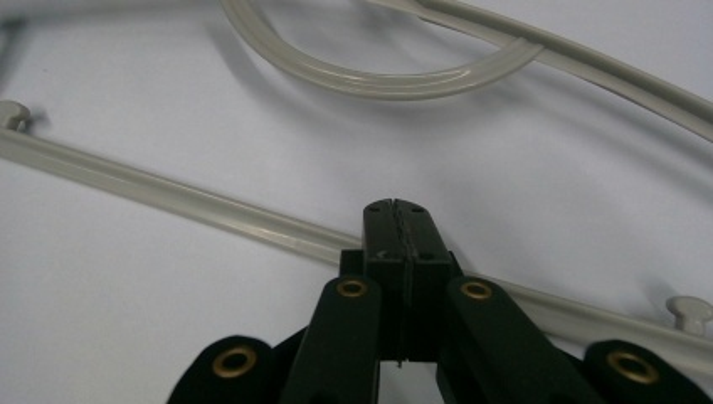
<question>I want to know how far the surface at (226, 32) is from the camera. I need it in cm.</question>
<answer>roughly 16.1 cm</answer>
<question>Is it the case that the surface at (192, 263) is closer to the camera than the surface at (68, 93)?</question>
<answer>yep</answer>
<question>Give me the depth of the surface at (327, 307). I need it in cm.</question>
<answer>roughly 6.3 cm</answer>
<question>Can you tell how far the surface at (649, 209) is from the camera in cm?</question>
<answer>roughly 12.6 cm</answer>
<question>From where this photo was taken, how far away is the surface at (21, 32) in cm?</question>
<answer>roughly 16.5 cm</answer>
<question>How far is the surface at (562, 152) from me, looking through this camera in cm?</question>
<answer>roughly 13.5 cm</answer>
